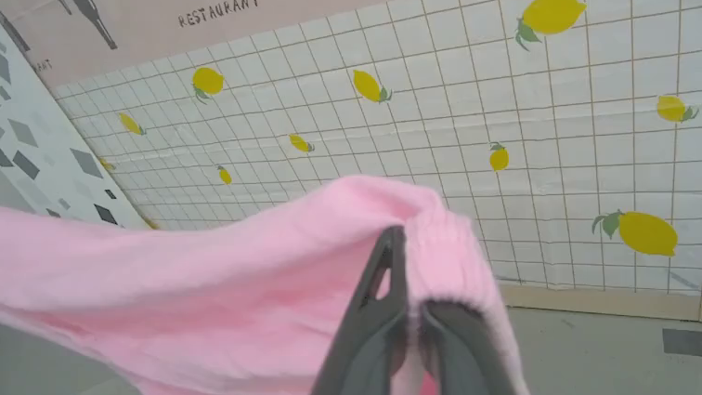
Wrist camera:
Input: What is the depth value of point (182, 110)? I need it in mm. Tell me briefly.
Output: The distance between the lens and point (182, 110) is 923 mm.
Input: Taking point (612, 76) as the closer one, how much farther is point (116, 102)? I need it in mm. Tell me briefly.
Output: The additional distance from the camera to point (116, 102), beyond point (612, 76), is 454 mm.
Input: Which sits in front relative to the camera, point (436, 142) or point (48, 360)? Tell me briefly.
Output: Weighing point (436, 142) against point (48, 360) for camera distance, the nearer is point (436, 142).
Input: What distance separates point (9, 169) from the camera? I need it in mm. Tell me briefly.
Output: In camera coordinates, point (9, 169) has a depth of 1404 mm.
